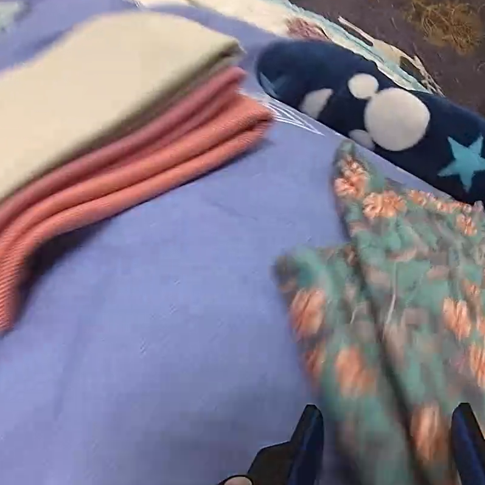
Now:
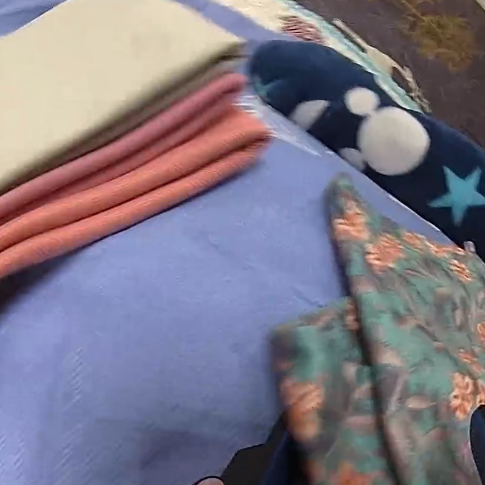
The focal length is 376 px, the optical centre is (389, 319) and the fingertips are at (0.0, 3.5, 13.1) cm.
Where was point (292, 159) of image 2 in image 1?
[296, 136]
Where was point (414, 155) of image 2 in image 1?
[417, 129]
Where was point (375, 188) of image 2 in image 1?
[381, 159]
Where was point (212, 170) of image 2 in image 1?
[223, 148]
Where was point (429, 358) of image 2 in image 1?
[421, 282]
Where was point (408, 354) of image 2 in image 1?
[401, 279]
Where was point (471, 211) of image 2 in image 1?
[478, 176]
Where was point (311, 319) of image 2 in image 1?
[311, 248]
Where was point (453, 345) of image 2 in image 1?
[452, 283]
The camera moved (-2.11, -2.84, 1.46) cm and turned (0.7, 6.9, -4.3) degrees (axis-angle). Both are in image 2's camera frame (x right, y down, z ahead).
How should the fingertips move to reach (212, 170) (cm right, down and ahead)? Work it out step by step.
Same point in image 1: (223, 148)
Lens distortion: too large to triangulate
Depth ≈ 14.4 cm
Right of the camera ≈ -7.9 cm
Down from the camera ≈ -6.6 cm
From the fingertips = (right, down, depth) - fingertips = (-7.9, -6.6, 14.4) - (0.0, 3.5, 13.1) = (-7.9, -10.1, 1.3) cm
Between the fingers? no
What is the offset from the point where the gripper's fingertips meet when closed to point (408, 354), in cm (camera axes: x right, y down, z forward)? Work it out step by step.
Same point in image 1: (401, 279)
Lens distortion: small
Without the rotation = (401, 279) rotated by (-0.7, -6.9, 4.3) degrees = (358, 283)
Disparity in y = 283 - 354 = -71 px
Pixels from centre = 283 - 319 = -36 px
Depth = (focal length * move down - pixels from centre * move ahead) / disparity = (376 * (-2.84) - (-36) * 1.46) / (-71) = (-1067.84 - (-52.56)) / (-71) = -1015.28 / (-71) = 14.3 cm
Right of the camera = (x - centre x) * depth / focal length = (408 - 389) * 14.3 / 376 = 0.7 cm
Down from the camera = (y - centre y) * depth / focal length = (354 - 319) * 14.3 / 376 = 1.3 cm
From the fingertips = (right, down, depth) - fingertips = (0.7, 1.3, 14.3) - (0.0, 3.5, 13.1) = (0.7, -2.2, 1.2) cm
Between the fingers? no
